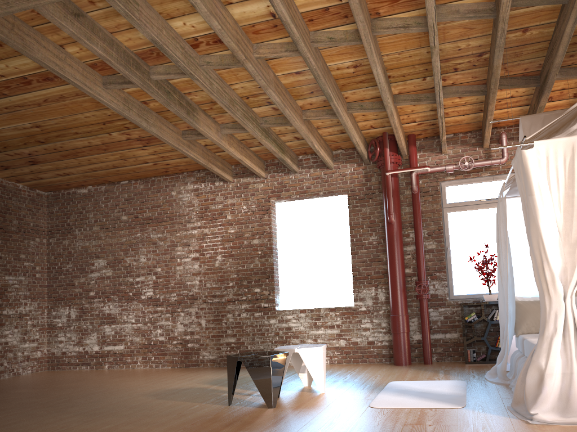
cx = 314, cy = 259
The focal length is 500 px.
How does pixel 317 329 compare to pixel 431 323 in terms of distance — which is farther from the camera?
pixel 317 329

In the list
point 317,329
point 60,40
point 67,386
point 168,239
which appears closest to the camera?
point 60,40

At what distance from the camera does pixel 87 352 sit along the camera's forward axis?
898 centimetres

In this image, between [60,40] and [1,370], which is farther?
[1,370]

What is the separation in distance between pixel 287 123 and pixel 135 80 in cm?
215

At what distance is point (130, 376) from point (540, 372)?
606 cm

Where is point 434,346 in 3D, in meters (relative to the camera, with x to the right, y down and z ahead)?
(1.78, 1.28, 7.30)

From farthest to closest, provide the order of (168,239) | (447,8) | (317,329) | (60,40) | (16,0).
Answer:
(168,239) > (317,329) > (60,40) > (447,8) > (16,0)

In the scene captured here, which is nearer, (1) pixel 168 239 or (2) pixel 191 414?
(2) pixel 191 414

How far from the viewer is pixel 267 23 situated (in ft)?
15.0

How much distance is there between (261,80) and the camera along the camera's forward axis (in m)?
5.10

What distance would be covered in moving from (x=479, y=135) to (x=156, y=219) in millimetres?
5528

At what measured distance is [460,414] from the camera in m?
3.95

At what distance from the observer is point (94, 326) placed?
8984mm

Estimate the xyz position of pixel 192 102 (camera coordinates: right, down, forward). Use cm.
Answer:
(-147, -191, 606)

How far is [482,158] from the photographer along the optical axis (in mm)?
7304

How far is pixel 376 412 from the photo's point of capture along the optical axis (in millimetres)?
4227

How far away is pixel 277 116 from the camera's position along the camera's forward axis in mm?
6571

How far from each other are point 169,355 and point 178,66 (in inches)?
207

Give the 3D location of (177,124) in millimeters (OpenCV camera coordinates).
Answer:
(-1831, -1818, 6688)

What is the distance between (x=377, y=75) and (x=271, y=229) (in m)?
3.62

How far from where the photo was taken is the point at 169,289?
28.3 ft

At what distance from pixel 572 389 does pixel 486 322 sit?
3.64 metres
